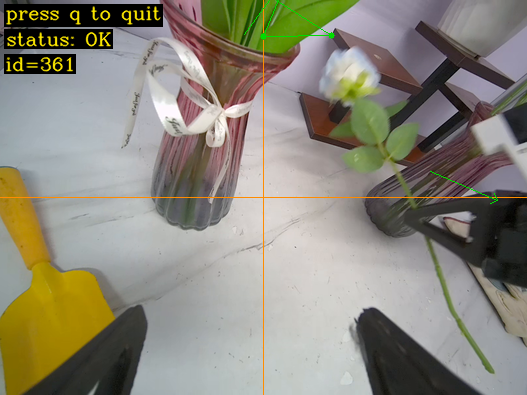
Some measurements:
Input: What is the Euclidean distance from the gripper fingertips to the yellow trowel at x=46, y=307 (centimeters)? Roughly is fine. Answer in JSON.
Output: {"value_cm": 21}
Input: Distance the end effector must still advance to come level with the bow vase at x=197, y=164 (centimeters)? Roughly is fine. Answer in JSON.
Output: {"value_cm": 14}
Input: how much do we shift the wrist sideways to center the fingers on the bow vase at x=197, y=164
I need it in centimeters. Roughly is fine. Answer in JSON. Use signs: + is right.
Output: {"right_cm": -5}
